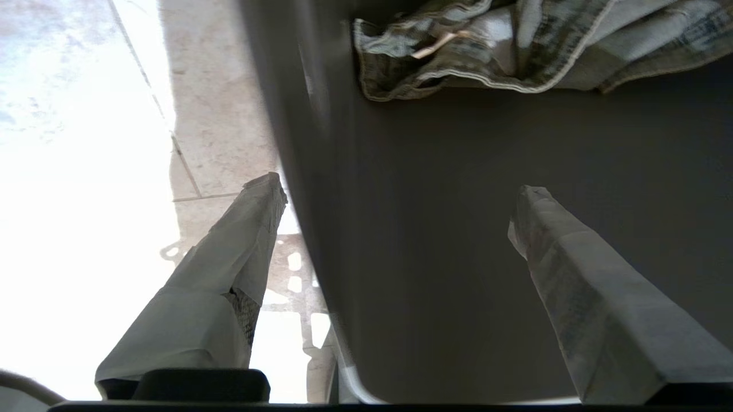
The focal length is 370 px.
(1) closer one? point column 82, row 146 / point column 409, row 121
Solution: Point column 409, row 121
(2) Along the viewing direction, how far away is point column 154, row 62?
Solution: 34.1 centimetres
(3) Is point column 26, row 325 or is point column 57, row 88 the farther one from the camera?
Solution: Point column 26, row 325
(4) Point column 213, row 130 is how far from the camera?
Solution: 38.6 centimetres
